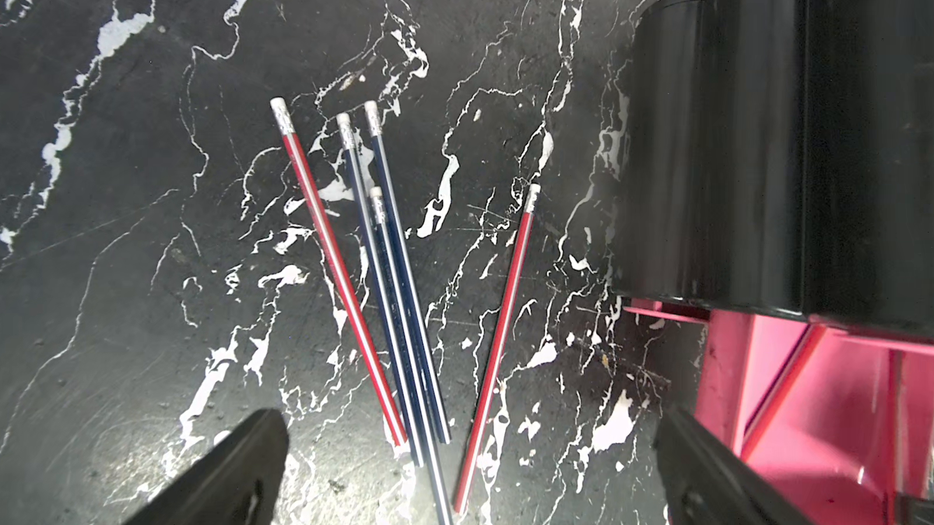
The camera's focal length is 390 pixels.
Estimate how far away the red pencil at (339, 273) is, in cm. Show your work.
Actual size ≈ 18.6 cm
Edge pixels: (275, 98), (401, 444)
Size in pixels = sqrt((401 - 275)^2 + (444 - 98)^2) = 368 px
Depth = focal length * actual size / size in pixels = 390 * 18.6 / 368 = 19.7 cm
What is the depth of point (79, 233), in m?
0.177
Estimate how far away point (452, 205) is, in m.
0.243
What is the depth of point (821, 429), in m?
0.239
